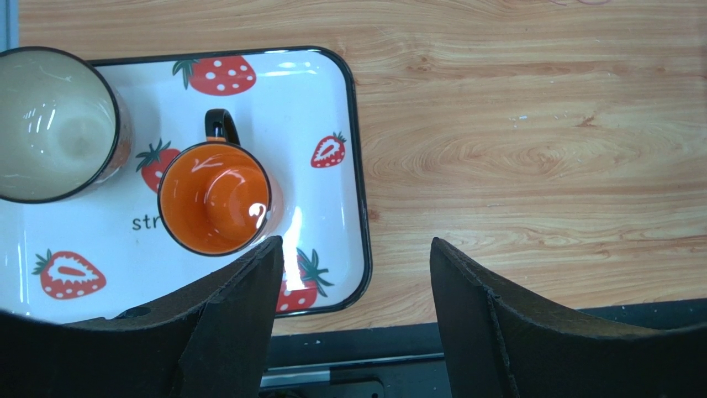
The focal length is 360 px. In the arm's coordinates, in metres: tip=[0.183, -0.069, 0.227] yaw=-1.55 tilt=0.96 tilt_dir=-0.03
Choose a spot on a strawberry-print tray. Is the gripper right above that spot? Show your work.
Strawberry-print tray: pixel (96, 260)
Spot straight below the gripper: (344, 239)
Gap right in the picture: about -0.245 m
Gap up in the picture: about -0.023 m
Picture right, in the arm's axes = (cos(yaw), sin(yaw)) = (cos(-1.55), sin(-1.55)) = (0.021, -1.000)
Picture up, in the arm's axes = (-sin(yaw), cos(yaw)) = (1.000, 0.021)
Move = gap right * picture right + gap up * picture up = -0.245 * (0.021, -1.000) + (-0.023) * (1.000, 0.021) = (-0.028, 0.245) m
Target = tip + move = (0.183, -0.069) + (-0.028, 0.245) = (0.155, 0.176) m
Length of the move = sqrt((-0.028)^2 + 0.245^2) = 0.247 m
Lined up (within 0.02 m)? 0.247 >= 0.02, so no
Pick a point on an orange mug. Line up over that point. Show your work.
Orange mug: pixel (219, 194)
Spot straight below the gripper: (344, 239)
Gap right in the picture: about -0.124 m
Gap up in the picture: about 0.044 m
Picture right, in the arm's axes = (cos(yaw), sin(yaw)) = (cos(-1.55), sin(-1.55)) = (0.021, -1.000)
Picture up, in the arm's axes = (-sin(yaw), cos(yaw)) = (1.000, 0.021)
Move = gap right * picture right + gap up * picture up = -0.124 * (0.021, -1.000) + 0.044 * (1.000, 0.021) = (0.041, 0.125) m
Target = tip + move = (0.183, -0.069) + (0.041, 0.125) = (0.224, 0.056) m
Length of the move = sqrt(0.041^2 + 0.125^2) = 0.132 m
Lined up to begin with (within 0.02 m)? 0.132 >= 0.02, so no
